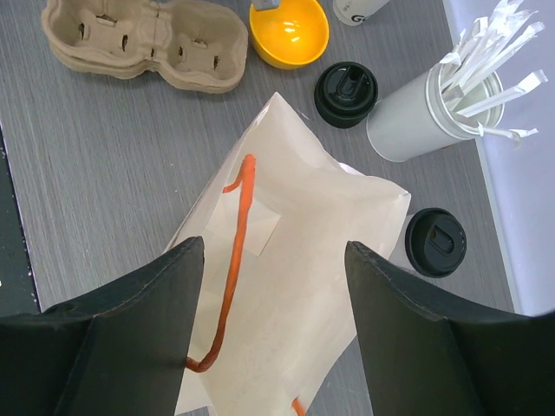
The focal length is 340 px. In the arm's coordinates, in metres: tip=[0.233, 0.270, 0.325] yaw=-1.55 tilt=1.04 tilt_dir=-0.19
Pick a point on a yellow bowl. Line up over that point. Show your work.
Yellow bowl: at (291, 32)
Where the gripper would land: (195, 248)
Offset right in the image: about 0.116 m
Offset up in the image: about 0.307 m
Image right, in the arm's axes = (cos(yaw), sin(yaw)) = (cos(-1.55), sin(-1.55)) = (0.021, -1.000)
Image up, in the arm's axes = (-sin(yaw), cos(yaw)) = (1.000, 0.021)
Move = offset right * image right + offset up * image up = 0.116 * (0.021, -1.000) + 0.307 * (1.000, 0.021) = (0.309, -0.110) m
Goal = tip + move = (0.233, 0.270) + (0.309, -0.110) = (0.542, 0.160) m
Length of the move = sqrt(0.309^2 + (-0.110)^2) = 0.328 m
Already lined up (within 0.02 m)? 0.328 >= 0.02, so no
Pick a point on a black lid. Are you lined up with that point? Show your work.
Black lid: at (345, 91)
Where the gripper would land: (195, 248)
Offset right in the image: about 0.194 m
Offset up in the image: about 0.225 m
Image right, in the arm's axes = (cos(yaw), sin(yaw)) = (cos(-1.55), sin(-1.55)) = (0.021, -1.000)
Image up, in the arm's axes = (-sin(yaw), cos(yaw)) = (1.000, 0.021)
Move = offset right * image right + offset up * image up = 0.194 * (0.021, -1.000) + 0.225 * (1.000, 0.021) = (0.229, -0.189) m
Goal = tip + move = (0.233, 0.270) + (0.229, -0.189) = (0.462, 0.081) m
Length of the move = sqrt(0.229^2 + (-0.189)^2) = 0.297 m
Lined up (within 0.02 m)? 0.297 >= 0.02, so no
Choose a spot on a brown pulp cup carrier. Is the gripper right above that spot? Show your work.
Brown pulp cup carrier: at (192, 41)
Where the gripper would land: (195, 248)
Offset right in the image: about -0.019 m
Offset up in the image: about 0.265 m
Image right, in the arm's axes = (cos(yaw), sin(yaw)) = (cos(-1.55), sin(-1.55)) = (0.021, -1.000)
Image up, in the arm's axes = (-sin(yaw), cos(yaw)) = (1.000, 0.021)
Move = offset right * image right + offset up * image up = -0.019 * (0.021, -1.000) + 0.265 * (1.000, 0.021) = (0.265, 0.025) m
Goal = tip + move = (0.233, 0.270) + (0.265, 0.025) = (0.498, 0.295) m
Length of the move = sqrt(0.265^2 + 0.025^2) = 0.266 m
Lined up (within 0.02 m)? 0.266 >= 0.02, so no
